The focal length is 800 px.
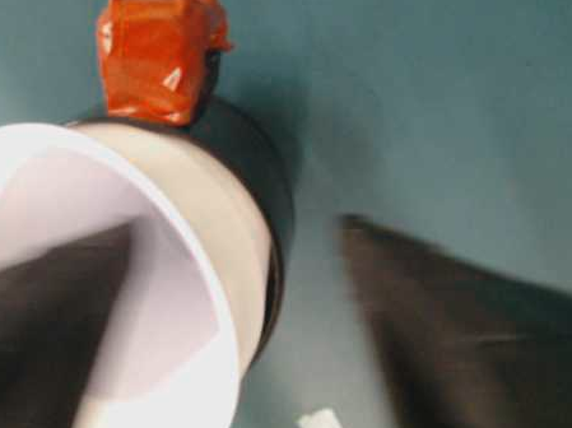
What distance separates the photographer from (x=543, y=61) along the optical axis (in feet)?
0.738

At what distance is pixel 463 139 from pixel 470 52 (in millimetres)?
25

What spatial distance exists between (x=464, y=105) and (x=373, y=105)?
2.6 cm

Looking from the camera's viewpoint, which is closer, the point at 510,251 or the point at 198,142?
the point at 198,142

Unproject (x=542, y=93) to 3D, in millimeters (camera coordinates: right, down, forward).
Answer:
(72, -34, 227)

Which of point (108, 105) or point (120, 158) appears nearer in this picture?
point (120, 158)

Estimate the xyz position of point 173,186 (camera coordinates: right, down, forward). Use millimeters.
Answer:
(-20, -5, 143)

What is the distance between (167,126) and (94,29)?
0.272 feet

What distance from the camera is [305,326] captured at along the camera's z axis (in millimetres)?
251

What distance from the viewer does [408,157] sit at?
235mm

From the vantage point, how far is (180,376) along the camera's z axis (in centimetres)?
18.5

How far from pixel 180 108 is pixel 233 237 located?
3.0cm

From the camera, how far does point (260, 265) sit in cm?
16.3

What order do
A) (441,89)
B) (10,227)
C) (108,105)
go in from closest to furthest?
1. (108,105)
2. (10,227)
3. (441,89)

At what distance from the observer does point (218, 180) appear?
0.158 metres

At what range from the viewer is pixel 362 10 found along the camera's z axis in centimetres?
22.5

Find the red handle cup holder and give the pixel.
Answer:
(264, 180)

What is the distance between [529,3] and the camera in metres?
0.221
